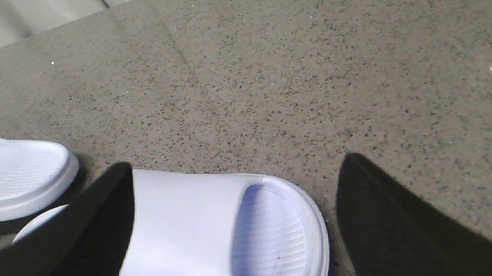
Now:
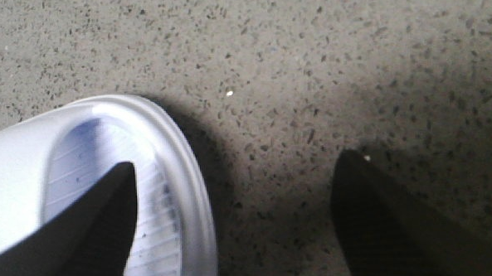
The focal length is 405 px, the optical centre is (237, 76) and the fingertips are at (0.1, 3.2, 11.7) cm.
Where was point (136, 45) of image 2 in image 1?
[285, 154]
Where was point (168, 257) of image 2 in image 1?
[295, 269]
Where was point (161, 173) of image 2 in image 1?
[299, 223]
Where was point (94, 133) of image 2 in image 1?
[255, 194]
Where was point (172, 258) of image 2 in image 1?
[299, 269]
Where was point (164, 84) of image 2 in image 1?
[299, 181]
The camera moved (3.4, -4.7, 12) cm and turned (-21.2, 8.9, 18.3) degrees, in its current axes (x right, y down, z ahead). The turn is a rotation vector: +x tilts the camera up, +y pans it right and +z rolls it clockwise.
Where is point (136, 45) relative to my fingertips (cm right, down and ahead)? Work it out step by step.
Same point in image 1: (285, 154)
Lens distortion: small
Without the rotation = (285, 154) rotated by (21.2, -8.9, -18.3) degrees = (220, -4)
Parallax in x = 220 - 136 = 84 px
Pixels from centre = 220 - 237 = -17 px
Depth = (focal length * move right - pixels from centre * move ahead) / parallax = (405 * 3.4 - (-17) * 12) / 84 = (1377 - (-204)) / 84 = 1581 / 84 = 18.8 cm
Right of the camera = (x - centre x) * depth / focal length = (136 - 237) * 18.8 / 405 = -4.7 cm
Down from the camera = (y - centre y) * depth / focal length = (45 - 76) * 18.8 / 405 = -1.4 cm
Offset = (right, down, depth) - fingertips = (-4.7, -1.4, 18.8) - (0.1, 3.2, 11.7) = (-4.8, -4.6, 7.1) cm
Would the fingertips close on that exact spot? no
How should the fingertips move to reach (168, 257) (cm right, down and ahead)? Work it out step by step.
Same point in image 1: (295, 269)
Lens distortion: small
Without the rotation = (295, 269) rotated by (21.2, -8.9, -18.3) degrees = (259, 92)
Parallax in y = 92 - 257 = -165 px
Pixels from centre = 92 - 76 = 16 px
Depth = (focal length * move down - pixels from centre * move ahead) / parallax = (405 * (-4.7) - 16 * 12) / (-165) = (-1903.5 - 192) / (-165) = -2095.5 / (-165) = 12.7 cm
Right of the camera = (x - centre x) * depth / focal length = (168 - 237) * 12.7 / 405 = -2.2 cm
Down from the camera = (y - centre y) * depth / focal length = (257 - 76) * 12.7 / 405 = 5.7 cm
Offset = (right, down, depth) - fingertips = (-2.2, 5.7, 12.7) - (0.1, 3.2, 11.7) = (-2.3, 2.5, 1.0) cm
Would the fingertips close on that exact spot? no
